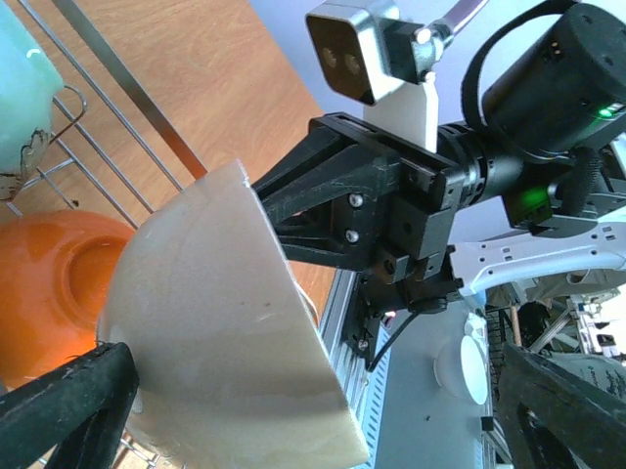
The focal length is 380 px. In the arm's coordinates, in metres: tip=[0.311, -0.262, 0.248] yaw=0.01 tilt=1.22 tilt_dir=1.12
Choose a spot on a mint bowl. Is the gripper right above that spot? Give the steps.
Mint bowl: pixel (21, 88)
Where the gripper would land: (3, 419)
Offset right in the image ≈ -0.075 m (measured parallel to the ground, though from here the point appears right of the landing spot)
Offset up in the image ≈ 0.129 m
Image right, in the arm's axes = (cos(yaw), sin(yaw)) = (cos(0.01), sin(0.01)) = (1.000, 0.010)
Image up, in the arm's axes = (-sin(yaw), cos(yaw)) = (-0.010, 1.000)
Move = offset right × image right + offset up × image up = -0.075 × (1.000, 0.010) + 0.129 × (-0.010, 1.000) = (-0.076, 0.128) m
Target = tip + move = (0.311, -0.262) + (-0.076, 0.128) = (0.235, -0.134) m
Length of the move = √((-0.076)² + 0.128²) = 0.149 m
Lined up (within 0.02 m)? 0.149 ≥ 0.02, so no
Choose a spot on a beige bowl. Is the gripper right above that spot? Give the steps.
Beige bowl: pixel (224, 322)
Where the gripper would land: (3, 419)
Offset right in the image ≈ -0.022 m (measured parallel to the ground, though from here the point appears right of the landing spot)
Offset up in the image ≈ 0.007 m
Image right, in the arm's axes = (cos(yaw), sin(yaw)) = (cos(0.01), sin(0.01)) = (1.000, 0.010)
Image up, in the arm's axes = (-sin(yaw), cos(yaw)) = (-0.010, 1.000)
Move = offset right × image right + offset up × image up = -0.022 × (1.000, 0.010) + 0.007 × (-0.010, 1.000) = (-0.022, 0.007) m
Target = tip + move = (0.311, -0.262) + (-0.022, 0.007) = (0.289, -0.255) m
Length of the move = √((-0.022)² + 0.007²) = 0.023 m
Lined up (within 0.02 m)? 0.023 ≥ 0.02, so no
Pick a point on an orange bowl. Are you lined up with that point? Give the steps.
Orange bowl: pixel (49, 283)
Where the gripper would land: (3, 419)
Offset right in the image ≈ -0.023 m (measured parallel to the ground, though from here the point appears right of the landing spot)
Offset up in the image ≈ 0.058 m
Image right, in the arm's axes = (cos(yaw), sin(yaw)) = (cos(0.01), sin(0.01)) = (1.000, 0.010)
Image up, in the arm's axes = (-sin(yaw), cos(yaw)) = (-0.010, 1.000)
Move = offset right × image right + offset up × image up = -0.023 × (1.000, 0.010) + 0.058 × (-0.010, 1.000) = (-0.024, 0.058) m
Target = tip + move = (0.311, -0.262) + (-0.024, 0.058) = (0.287, -0.204) m
Length of the move = √((-0.024)² + 0.058²) = 0.063 m
Lined up (within 0.02 m)? 0.063 ≥ 0.02, so no
